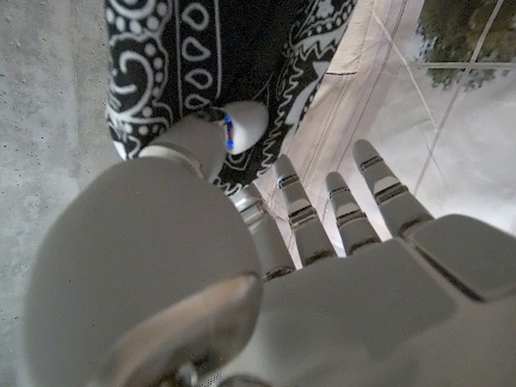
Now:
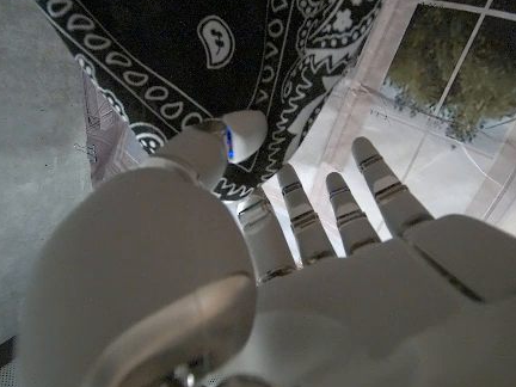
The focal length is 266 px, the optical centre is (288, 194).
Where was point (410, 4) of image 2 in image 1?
out of view
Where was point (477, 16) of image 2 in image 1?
out of view
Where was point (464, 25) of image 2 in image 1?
out of view
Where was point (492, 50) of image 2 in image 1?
out of view
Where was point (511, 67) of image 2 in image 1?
out of view
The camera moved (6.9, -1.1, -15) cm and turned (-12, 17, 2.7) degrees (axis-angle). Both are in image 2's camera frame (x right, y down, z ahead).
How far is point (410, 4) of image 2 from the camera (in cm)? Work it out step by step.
In image 1: out of view, so can't triangulate
Depth by eye ≈ 33.1 cm
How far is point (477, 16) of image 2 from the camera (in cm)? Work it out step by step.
In image 1: out of view, so can't triangulate
Depth by eye ≈ 29.9 cm
